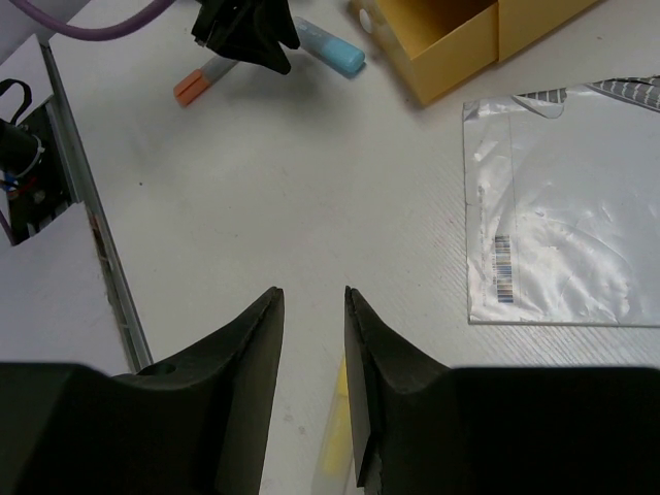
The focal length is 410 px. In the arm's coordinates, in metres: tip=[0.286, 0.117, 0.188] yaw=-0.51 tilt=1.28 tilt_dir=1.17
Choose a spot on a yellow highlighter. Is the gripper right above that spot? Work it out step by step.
Yellow highlighter: at (335, 458)
Where the gripper would land: (404, 355)
Offset right in the picture: about -0.053 m
Offset up in the picture: about -0.071 m
Picture right, in the arm's axes = (cos(yaw), sin(yaw)) = (cos(-0.51), sin(-0.51)) = (0.873, -0.488)
Picture up, in the arm's axes = (-sin(yaw), cos(yaw)) = (0.488, 0.873)
Move = offset right * picture right + offset up * picture up = -0.053 * (0.873, -0.488) + (-0.071) * (0.488, 0.873) = (-0.081, -0.036) m
Goal = tip + move = (0.286, 0.117) + (-0.081, -0.036) = (0.205, 0.081) m
Length of the move = sqrt((-0.081)^2 + (-0.036)^2) = 0.089 m
Lined up (within 0.02 m)? 0.089 >= 0.02, so no
